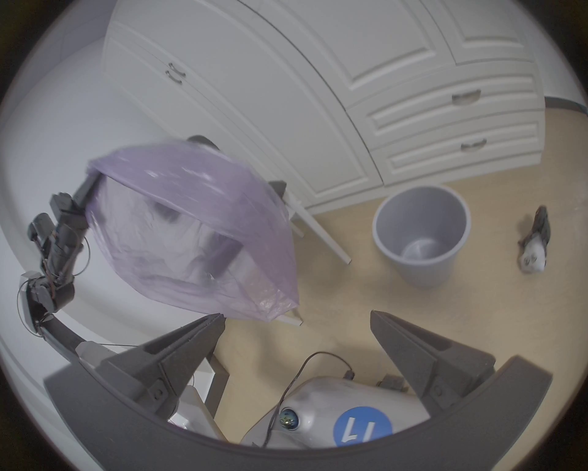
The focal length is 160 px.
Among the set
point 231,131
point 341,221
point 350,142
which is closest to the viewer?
point 350,142

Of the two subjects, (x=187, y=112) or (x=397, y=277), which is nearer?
(x=397, y=277)

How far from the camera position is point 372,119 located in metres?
0.423

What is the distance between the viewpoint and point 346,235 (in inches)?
29.00

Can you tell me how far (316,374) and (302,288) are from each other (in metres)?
0.379

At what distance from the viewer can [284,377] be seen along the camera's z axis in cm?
51.0

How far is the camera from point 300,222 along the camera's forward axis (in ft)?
3.500

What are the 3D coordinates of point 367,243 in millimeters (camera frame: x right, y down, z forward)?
(311, 30, 633)

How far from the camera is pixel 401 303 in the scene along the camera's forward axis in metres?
0.421

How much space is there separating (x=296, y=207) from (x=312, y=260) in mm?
412

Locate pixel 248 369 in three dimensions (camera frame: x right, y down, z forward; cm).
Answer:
(-23.3, 67.4, 64.1)

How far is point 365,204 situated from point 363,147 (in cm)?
30.9

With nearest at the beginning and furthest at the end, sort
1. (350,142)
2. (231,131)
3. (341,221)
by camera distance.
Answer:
(350,142) < (231,131) < (341,221)

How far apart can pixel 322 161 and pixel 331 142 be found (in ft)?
0.322

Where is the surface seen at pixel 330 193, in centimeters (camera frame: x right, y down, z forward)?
(19.0, -21.8, 78.7)

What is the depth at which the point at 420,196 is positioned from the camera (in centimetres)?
35.3

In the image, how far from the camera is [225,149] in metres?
0.713

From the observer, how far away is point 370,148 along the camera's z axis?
51.8 cm

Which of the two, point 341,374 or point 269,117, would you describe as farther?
point 269,117

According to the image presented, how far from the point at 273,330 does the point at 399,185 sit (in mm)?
894

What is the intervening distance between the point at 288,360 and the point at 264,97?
1.025 meters

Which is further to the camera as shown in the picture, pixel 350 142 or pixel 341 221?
pixel 341 221

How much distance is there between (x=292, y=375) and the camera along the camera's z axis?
50.1cm
